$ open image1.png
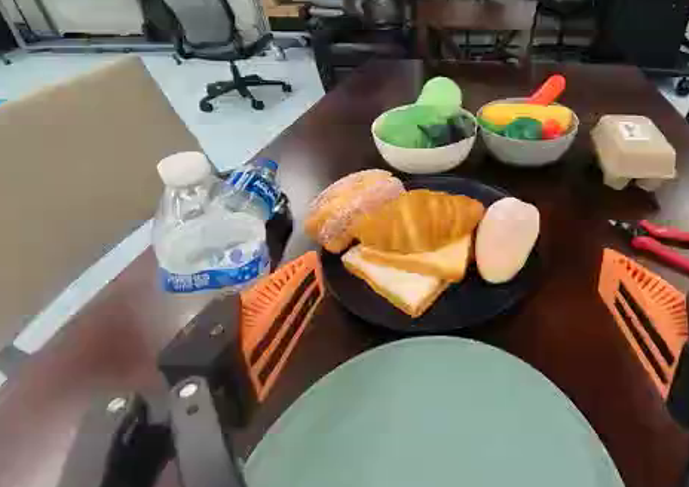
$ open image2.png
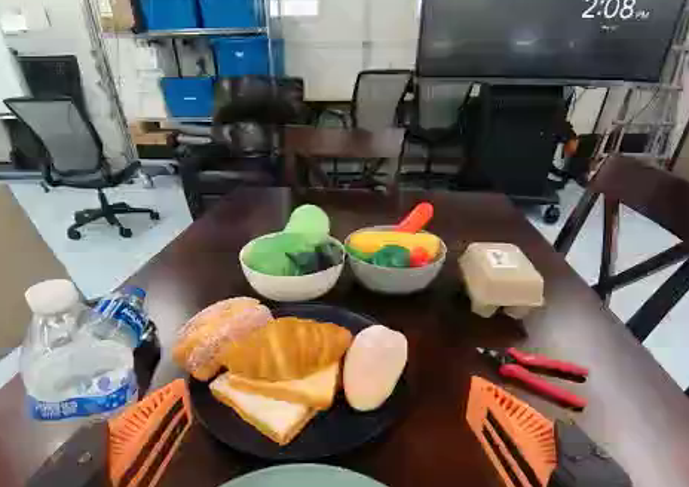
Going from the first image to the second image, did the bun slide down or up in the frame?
Down.
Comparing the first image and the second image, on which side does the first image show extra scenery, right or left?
Left.
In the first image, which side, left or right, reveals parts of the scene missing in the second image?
Left.
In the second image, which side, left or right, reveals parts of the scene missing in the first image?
Right.
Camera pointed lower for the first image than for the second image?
Yes.
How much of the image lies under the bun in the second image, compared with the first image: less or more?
Less.
